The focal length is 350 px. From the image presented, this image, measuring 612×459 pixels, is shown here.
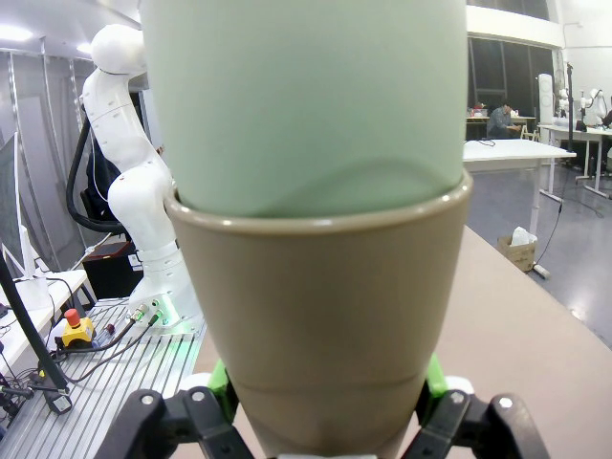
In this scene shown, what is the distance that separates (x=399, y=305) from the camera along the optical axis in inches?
2.83

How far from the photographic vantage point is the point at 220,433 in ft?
0.265

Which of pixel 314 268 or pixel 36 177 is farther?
pixel 36 177

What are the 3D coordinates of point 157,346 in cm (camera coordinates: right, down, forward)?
(-35.6, 25.5, 74.4)

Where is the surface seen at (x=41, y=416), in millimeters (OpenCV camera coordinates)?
(-575, 384, 514)

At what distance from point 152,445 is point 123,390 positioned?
686mm

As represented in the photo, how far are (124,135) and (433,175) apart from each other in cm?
76.3

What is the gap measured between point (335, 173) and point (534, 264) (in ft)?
9.068

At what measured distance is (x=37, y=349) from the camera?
434 millimetres

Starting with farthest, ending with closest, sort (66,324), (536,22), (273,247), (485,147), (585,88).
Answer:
(536,22) → (585,88) → (485,147) → (66,324) → (273,247)

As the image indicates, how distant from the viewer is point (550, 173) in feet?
13.149

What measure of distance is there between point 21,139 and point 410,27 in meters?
3.982

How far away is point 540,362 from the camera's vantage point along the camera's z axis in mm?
372

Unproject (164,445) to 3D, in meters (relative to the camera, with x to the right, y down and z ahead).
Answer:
(-0.042, 0.061, 0.084)

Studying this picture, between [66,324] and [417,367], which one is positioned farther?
[66,324]

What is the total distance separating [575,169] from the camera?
4.584 metres

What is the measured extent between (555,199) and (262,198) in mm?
4584

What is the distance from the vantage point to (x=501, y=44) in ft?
16.941

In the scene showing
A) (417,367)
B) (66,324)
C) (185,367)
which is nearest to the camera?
(417,367)

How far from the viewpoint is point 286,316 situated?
71mm

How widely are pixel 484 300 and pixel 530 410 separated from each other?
244mm

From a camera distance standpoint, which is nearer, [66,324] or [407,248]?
[407,248]

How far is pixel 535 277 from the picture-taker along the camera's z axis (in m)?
2.115
